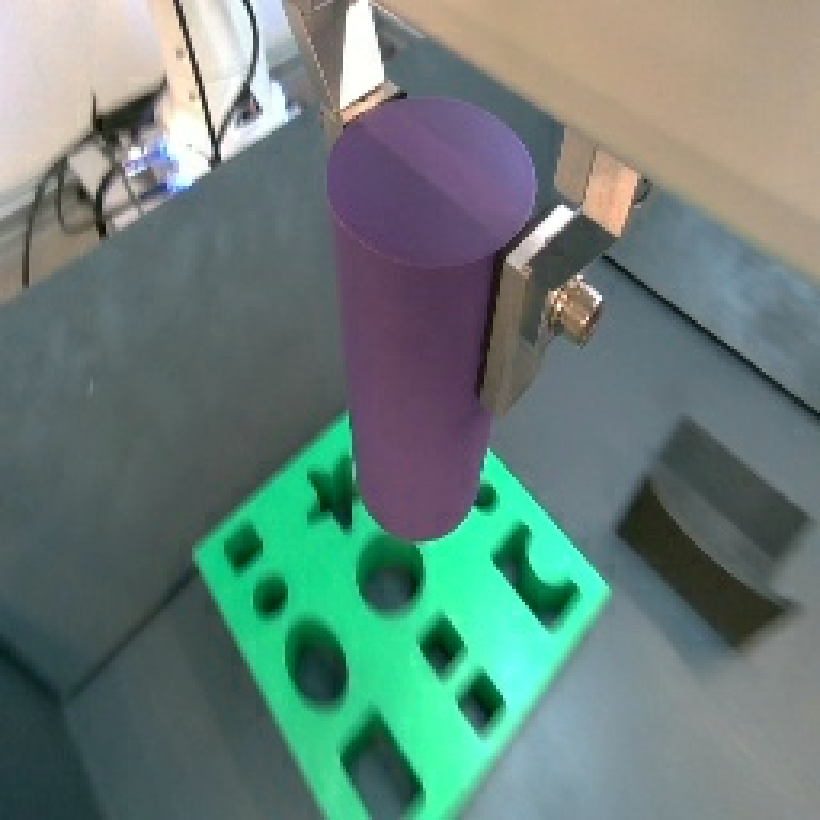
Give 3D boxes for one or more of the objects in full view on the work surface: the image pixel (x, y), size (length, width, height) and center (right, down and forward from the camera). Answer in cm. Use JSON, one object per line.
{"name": "dark gray curved block", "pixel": [703, 520], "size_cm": [11.8, 11.7, 6.4], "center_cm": [27.0, 7.0, 44.0]}

